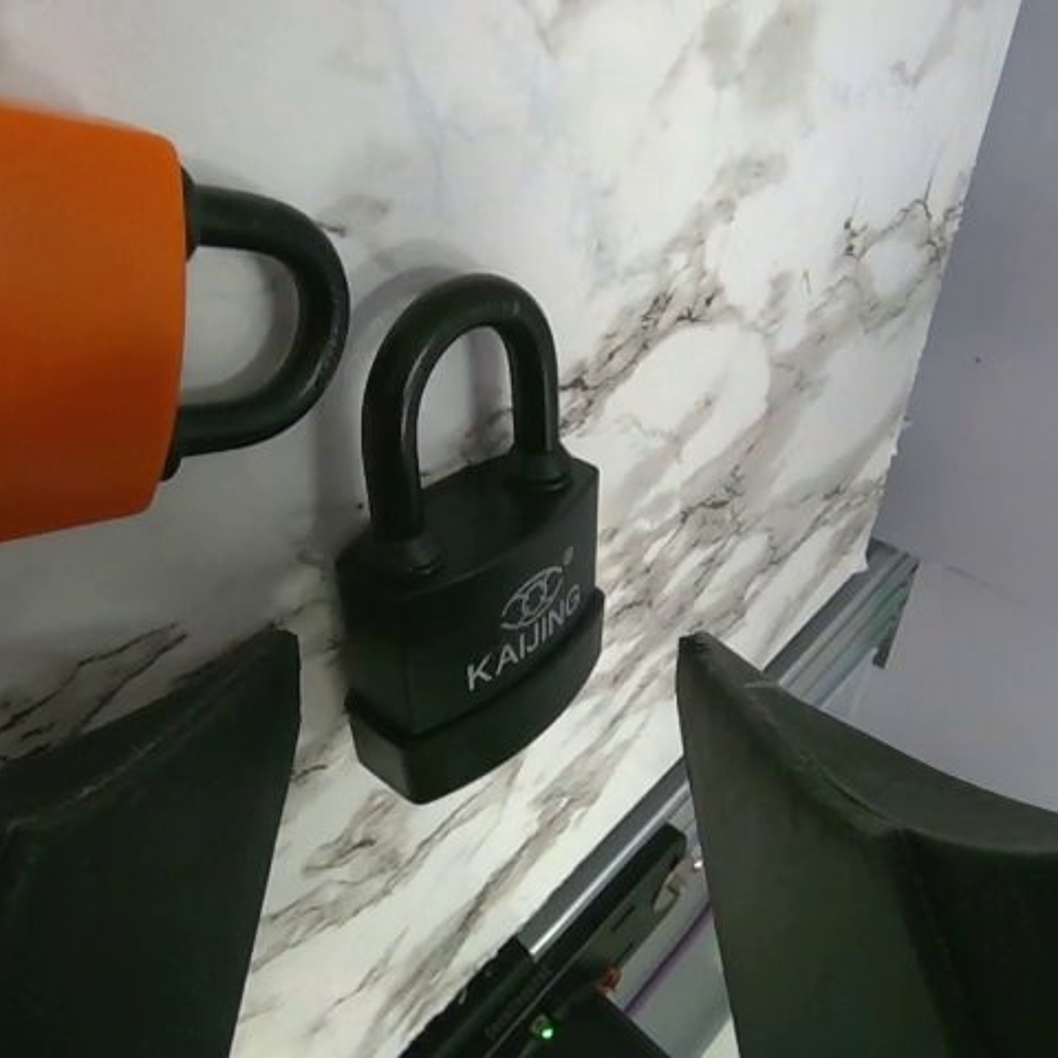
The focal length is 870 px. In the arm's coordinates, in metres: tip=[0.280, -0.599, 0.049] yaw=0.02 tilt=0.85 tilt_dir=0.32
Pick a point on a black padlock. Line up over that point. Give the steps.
Black padlock: pixel (470, 596)
Where the gripper would land: (486, 648)
Error right in the picture ≈ -0.002 m
Error up in the picture ≈ 0.012 m
Picture right, in the arm's axes = (cos(yaw), sin(yaw)) = (cos(0.02), sin(0.02)) = (1.000, 0.020)
Picture up, in the arm's axes = (-sin(yaw), cos(yaw)) = (-0.020, 1.000)
Move = error right · picture right + error up · picture up = -0.002 · (1.000, 0.020) + 0.012 · (-0.020, 1.000) = (-0.002, 0.012) m
New position = tip + move = (0.280, -0.599) + (-0.002, 0.012) = (0.278, -0.587) m
Distance to move = √((-0.002)² + 0.012²) = 0.012 m
Lined up already (within 0.02 m)? 0.012 < 0.02, so yes
